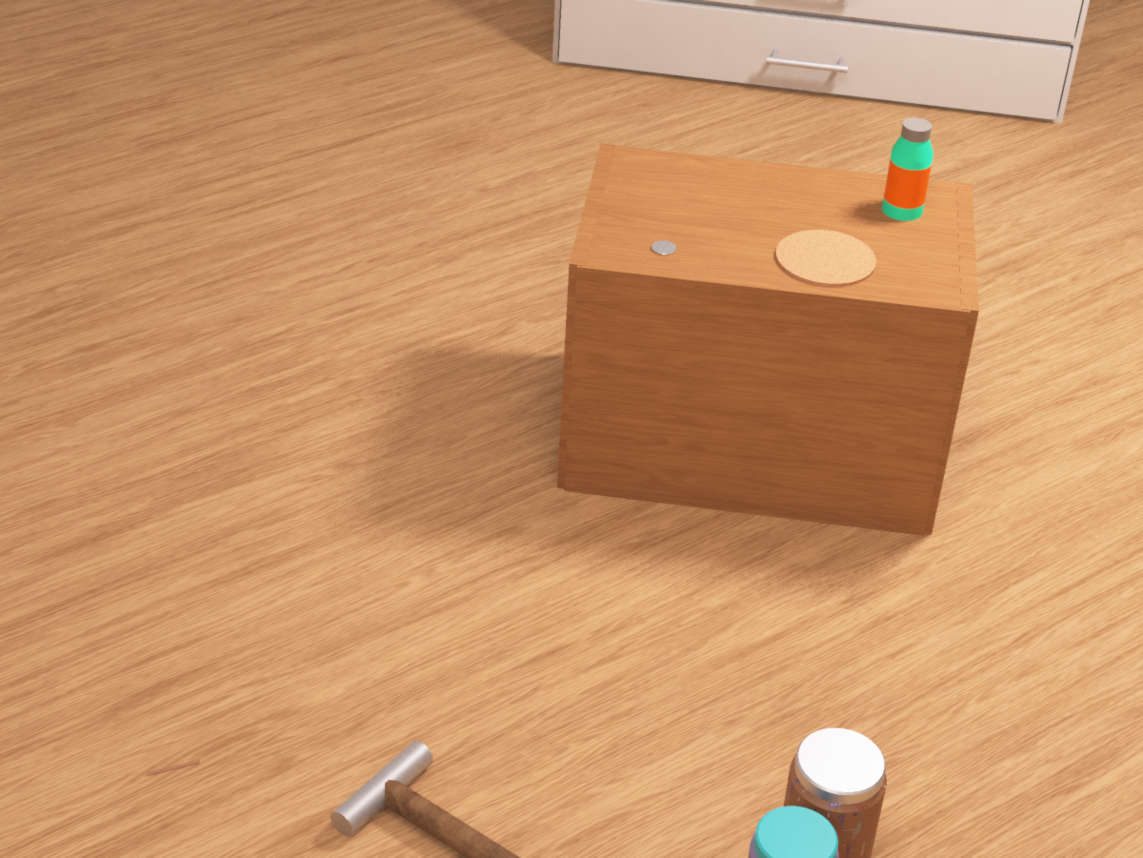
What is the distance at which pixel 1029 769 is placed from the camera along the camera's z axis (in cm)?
180.6

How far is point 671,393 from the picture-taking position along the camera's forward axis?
2.003 m

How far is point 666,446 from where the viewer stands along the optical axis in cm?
204.6

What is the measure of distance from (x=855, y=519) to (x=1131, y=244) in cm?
75.5

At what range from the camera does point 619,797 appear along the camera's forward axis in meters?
1.755

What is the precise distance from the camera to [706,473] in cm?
206.0

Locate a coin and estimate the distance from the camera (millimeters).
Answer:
(664, 248), 1957 millimeters

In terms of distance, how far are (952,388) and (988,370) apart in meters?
0.392

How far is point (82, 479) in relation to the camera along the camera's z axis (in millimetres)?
2080

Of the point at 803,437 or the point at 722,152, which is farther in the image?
the point at 722,152

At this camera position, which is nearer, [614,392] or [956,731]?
[956,731]

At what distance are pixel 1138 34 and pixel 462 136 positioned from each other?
3.792 ft

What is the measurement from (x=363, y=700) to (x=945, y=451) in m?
0.658

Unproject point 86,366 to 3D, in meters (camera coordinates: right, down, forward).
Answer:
(-0.569, -0.073, 2.244)

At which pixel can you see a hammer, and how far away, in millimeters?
(412, 806), 1704 millimeters

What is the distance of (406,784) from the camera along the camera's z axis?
1738mm

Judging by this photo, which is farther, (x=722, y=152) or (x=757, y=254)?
(x=722, y=152)

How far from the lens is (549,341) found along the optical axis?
232.8cm

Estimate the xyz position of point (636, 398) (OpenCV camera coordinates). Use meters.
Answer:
(0.069, -0.032, 2.014)
